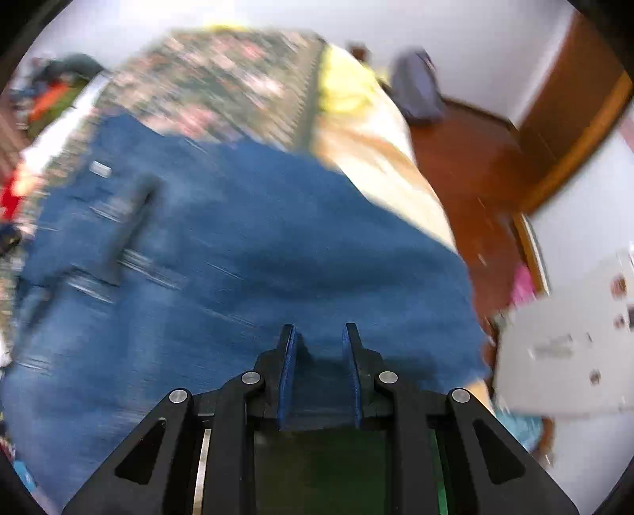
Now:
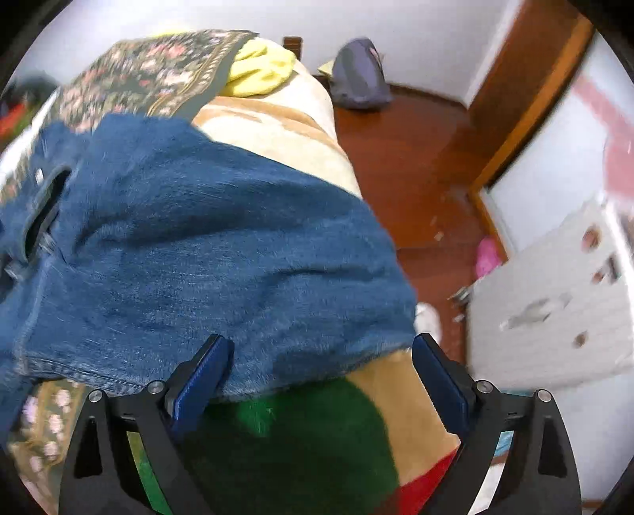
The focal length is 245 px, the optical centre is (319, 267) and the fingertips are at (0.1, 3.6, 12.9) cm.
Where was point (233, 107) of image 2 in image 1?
[346, 141]
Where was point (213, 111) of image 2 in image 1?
[334, 147]
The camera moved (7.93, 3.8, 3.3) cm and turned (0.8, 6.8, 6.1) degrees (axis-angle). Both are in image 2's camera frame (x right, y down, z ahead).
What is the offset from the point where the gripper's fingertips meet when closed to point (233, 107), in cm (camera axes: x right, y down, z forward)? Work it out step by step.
Same point in image 1: (346, 141)
Lens distortion: too large to triangulate
Estimated depth ≈ 21.2 cm
Right of the camera ≈ -9.3 cm
Down from the camera ≈ -17.4 cm
Offset = (right, down, depth) - fingertips = (-9.3, -17.4, 21.2) - (0.1, 3.6, 12.9) = (-9.4, -21.0, 8.3) cm
Between the fingers? no
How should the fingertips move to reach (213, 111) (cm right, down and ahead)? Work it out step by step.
Same point in image 1: (334, 147)
Lens distortion: too large to triangulate
Estimated depth ≈ 18.6 cm
Right of the camera ≈ -10.3 cm
Down from the camera ≈ -15.1 cm
Offset = (right, down, depth) - fingertips = (-10.3, -15.1, 18.6) - (0.1, 3.6, 12.9) = (-10.4, -18.7, 5.7) cm
Between the fingers? no
